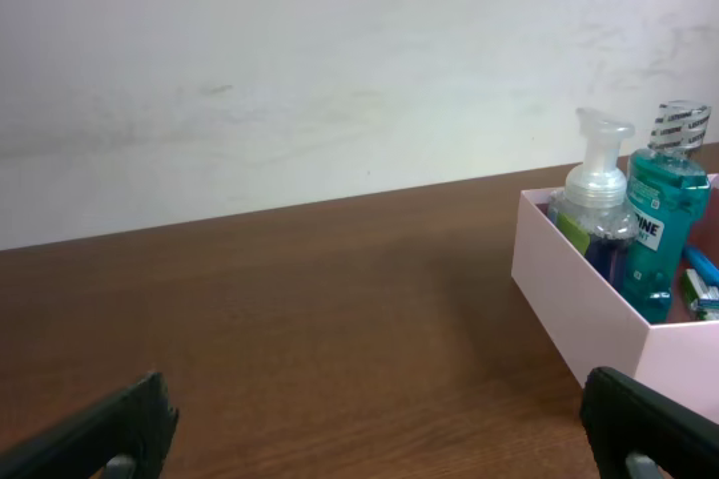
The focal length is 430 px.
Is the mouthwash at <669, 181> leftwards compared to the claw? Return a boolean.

false

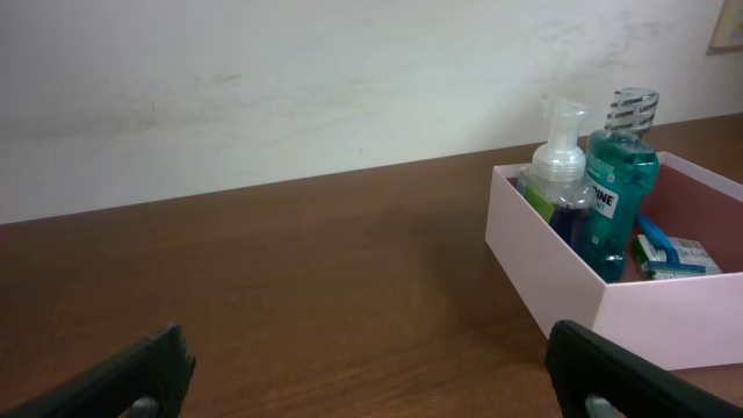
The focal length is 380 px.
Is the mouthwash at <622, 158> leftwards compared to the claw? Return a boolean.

false

